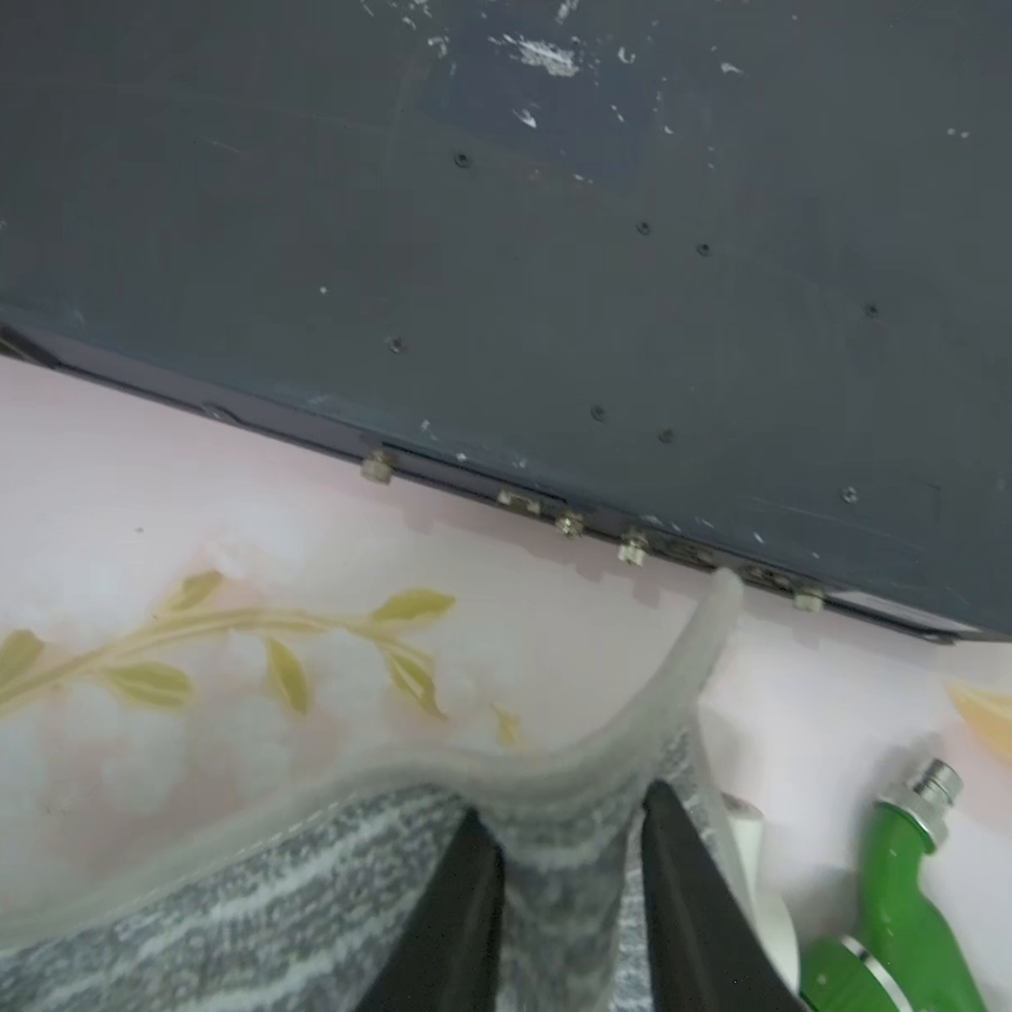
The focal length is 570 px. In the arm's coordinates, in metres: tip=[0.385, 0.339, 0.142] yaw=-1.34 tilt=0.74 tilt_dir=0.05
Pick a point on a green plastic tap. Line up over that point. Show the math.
Green plastic tap: pixel (899, 967)
Going straight down, the gripper lands at: (518, 734)
Error right in the picture ≈ 0.129 m
Error up in the picture ≈ -0.068 m
Picture right, in the arm's axes = (cos(yaw), sin(yaw)) = (cos(-1.34), sin(-1.34)) = (0.229, -0.973)
Picture up, in the arm's axes = (-sin(yaw), cos(yaw)) = (0.973, 0.229)
Move = error right × picture right + error up × picture up = 0.129 × (0.229, -0.973) + (-0.068) × (0.973, 0.229) = (-0.037, -0.141) m
Goal = tip + move = (0.385, 0.339) + (-0.037, -0.141) = (0.348, 0.198) m
Length of the move = √((-0.037)² + (-0.141)²) = 0.146 m
Already lined up (within 0.02 m)? 0.146 ≥ 0.02, so no
